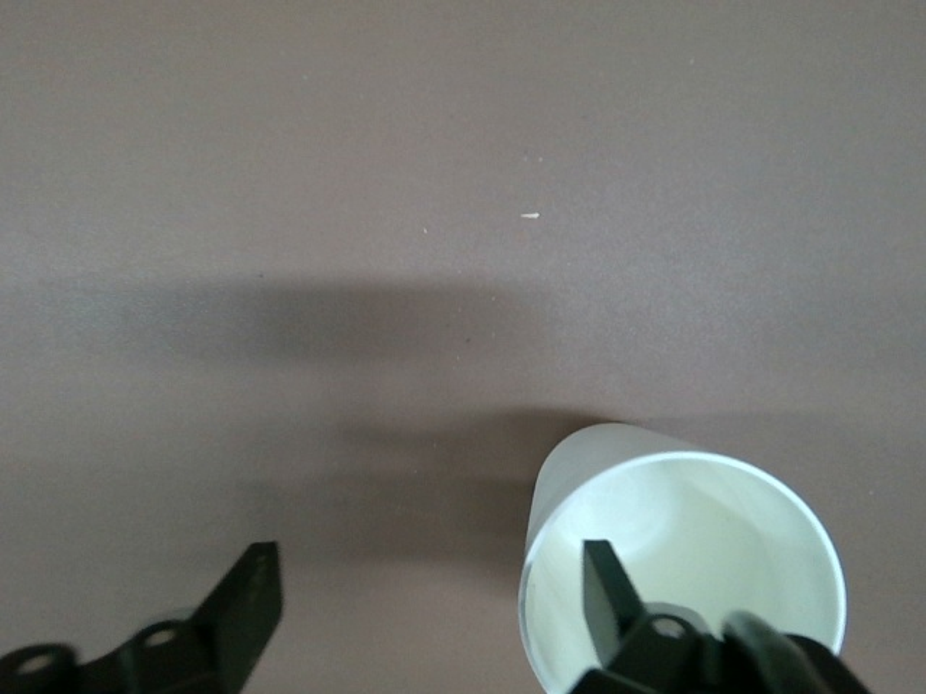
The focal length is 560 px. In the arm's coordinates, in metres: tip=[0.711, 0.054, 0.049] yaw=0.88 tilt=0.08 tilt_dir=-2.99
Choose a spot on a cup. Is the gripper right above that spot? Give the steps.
Cup: pixel (712, 538)
Going straight down, the gripper lands at: (445, 497)
Error right in the picture ≈ 0.092 m
Error up in the picture ≈ -0.006 m
Picture right, in the arm's axes = (cos(yaw), sin(yaw)) = (cos(0.88), sin(0.88)) = (0.637, 0.771)
Picture up, in the arm's axes = (-sin(yaw), cos(yaw)) = (-0.771, 0.637)
Move = error right · picture right + error up · picture up = 0.092 · (0.637, 0.771) + (-0.006) · (-0.771, 0.637) = (0.063, 0.067) m
Target = tip + move = (0.711, 0.054) + (0.063, 0.067) = (0.774, 0.121) m
Length of the move = √(0.063² + 0.067²) = 0.092 m
Lined up (within 0.02 m)? 0.092 ≥ 0.02, so no
